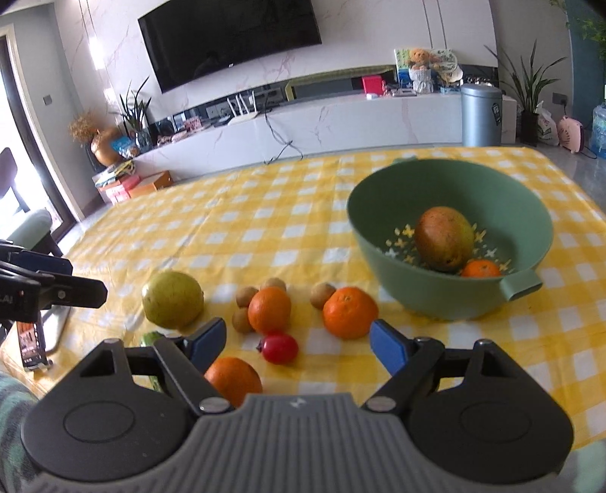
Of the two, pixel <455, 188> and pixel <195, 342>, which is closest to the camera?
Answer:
Pixel <195, 342> is closer.
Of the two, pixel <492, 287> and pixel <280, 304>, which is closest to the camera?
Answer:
Pixel <492, 287> is closer.
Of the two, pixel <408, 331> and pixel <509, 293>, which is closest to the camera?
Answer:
Pixel <509, 293> is closer.
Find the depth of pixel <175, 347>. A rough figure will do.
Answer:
About 85 mm.
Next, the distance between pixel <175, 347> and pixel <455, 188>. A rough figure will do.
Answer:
About 329 mm apart.
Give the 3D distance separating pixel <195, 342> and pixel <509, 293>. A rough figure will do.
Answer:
Around 178 mm.
